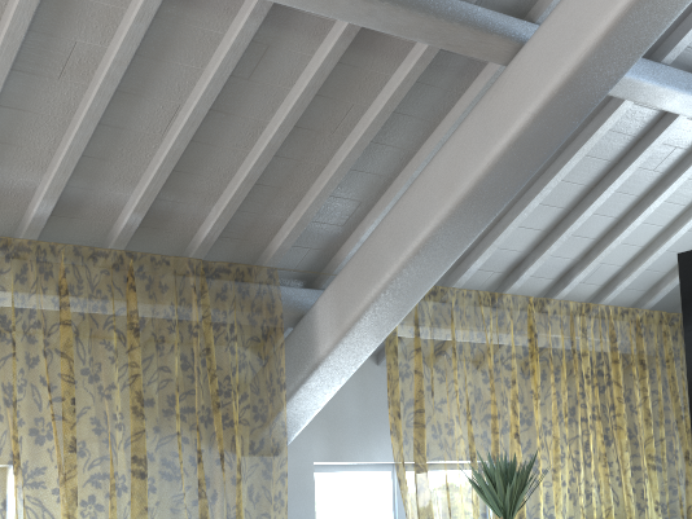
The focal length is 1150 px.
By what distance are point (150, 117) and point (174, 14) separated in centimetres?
57

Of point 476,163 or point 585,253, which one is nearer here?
point 476,163

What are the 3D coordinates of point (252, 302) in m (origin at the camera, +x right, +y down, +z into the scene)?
(-0.93, 0.43, 11.53)

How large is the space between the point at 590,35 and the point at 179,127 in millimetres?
1793

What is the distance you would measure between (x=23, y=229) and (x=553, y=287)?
11.2ft

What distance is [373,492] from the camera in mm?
7318

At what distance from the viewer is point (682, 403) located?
585 inches

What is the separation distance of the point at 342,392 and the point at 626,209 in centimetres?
207

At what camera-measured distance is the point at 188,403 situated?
11.2 metres

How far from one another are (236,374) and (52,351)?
5.77 ft

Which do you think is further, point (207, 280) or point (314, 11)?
point (207, 280)

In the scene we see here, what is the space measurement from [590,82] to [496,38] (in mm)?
439

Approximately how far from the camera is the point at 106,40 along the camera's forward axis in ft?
15.3

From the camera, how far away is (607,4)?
4567 mm

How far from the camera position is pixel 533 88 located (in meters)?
4.87

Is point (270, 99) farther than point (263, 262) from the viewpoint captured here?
No

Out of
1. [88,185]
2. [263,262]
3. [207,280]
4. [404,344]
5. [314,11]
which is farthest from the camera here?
[404,344]

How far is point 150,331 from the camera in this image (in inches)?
442

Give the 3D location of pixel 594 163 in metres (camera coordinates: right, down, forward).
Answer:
(1.37, -0.53, 6.32)

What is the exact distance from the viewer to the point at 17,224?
5.39 meters

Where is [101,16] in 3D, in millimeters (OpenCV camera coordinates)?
(-937, -933, 4575)

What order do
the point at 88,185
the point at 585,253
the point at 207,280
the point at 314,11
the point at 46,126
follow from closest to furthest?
the point at 314,11, the point at 46,126, the point at 88,185, the point at 585,253, the point at 207,280

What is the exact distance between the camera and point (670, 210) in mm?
6959
